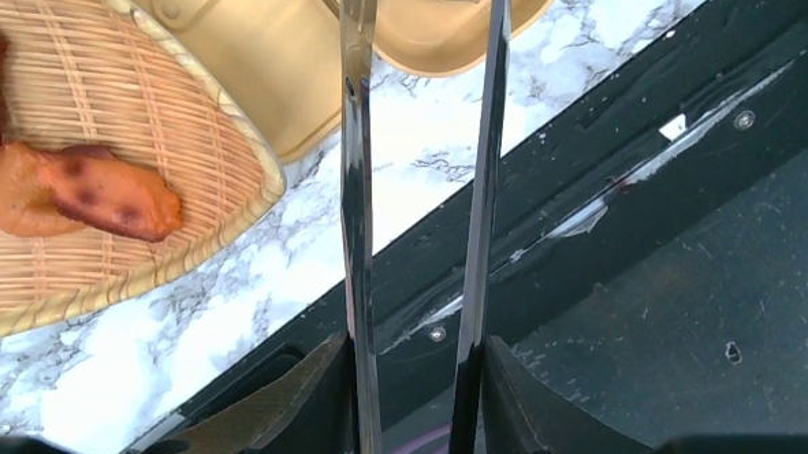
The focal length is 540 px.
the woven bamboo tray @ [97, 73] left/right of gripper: Left.
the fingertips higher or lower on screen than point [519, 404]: Higher.
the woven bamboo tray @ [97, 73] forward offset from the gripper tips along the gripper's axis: 168 mm.
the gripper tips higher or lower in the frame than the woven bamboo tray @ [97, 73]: Lower.
